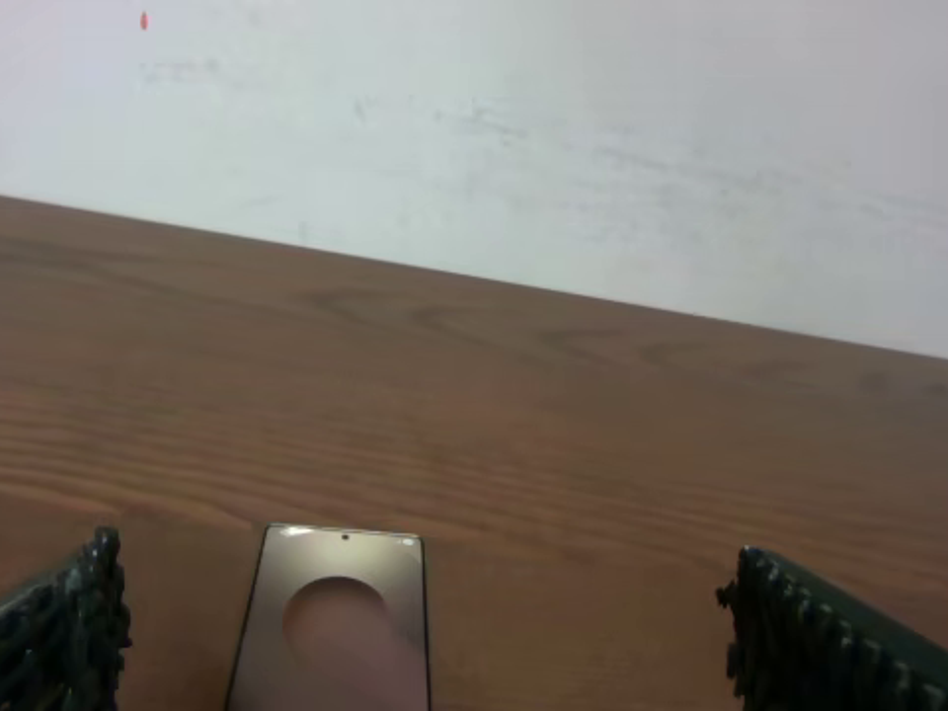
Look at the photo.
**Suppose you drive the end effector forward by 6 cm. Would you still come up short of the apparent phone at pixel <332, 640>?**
Yes.

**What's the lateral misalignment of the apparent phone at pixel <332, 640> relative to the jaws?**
48 mm to the left.

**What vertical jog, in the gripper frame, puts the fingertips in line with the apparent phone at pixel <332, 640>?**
157 mm down.

